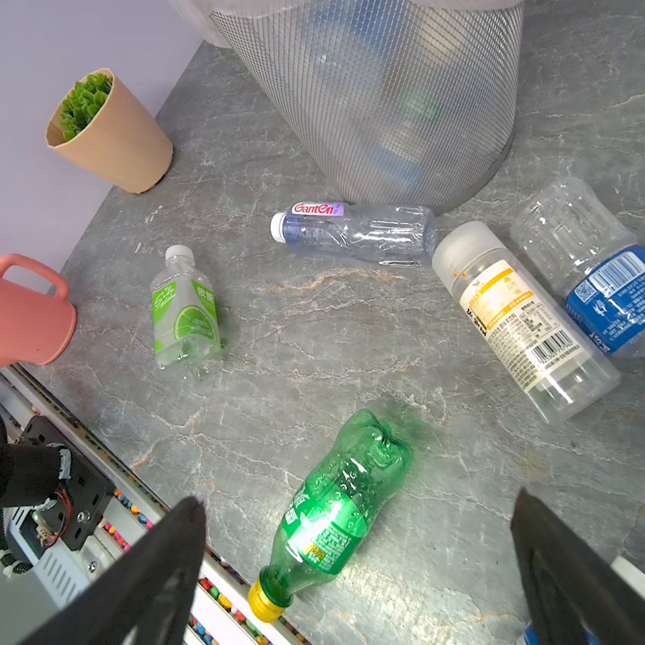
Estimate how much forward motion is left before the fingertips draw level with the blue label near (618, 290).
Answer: 15.7cm
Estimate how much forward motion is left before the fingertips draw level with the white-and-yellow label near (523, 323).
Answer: 16.2cm
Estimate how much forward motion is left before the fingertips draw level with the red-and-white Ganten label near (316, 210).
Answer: 31.4cm
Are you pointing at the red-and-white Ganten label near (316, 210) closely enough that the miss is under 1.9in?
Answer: Yep
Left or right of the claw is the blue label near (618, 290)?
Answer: Right
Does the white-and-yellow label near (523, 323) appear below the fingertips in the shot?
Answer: Nope
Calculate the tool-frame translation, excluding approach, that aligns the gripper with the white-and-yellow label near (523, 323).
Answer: Right by 12.0cm and down by 3.6cm
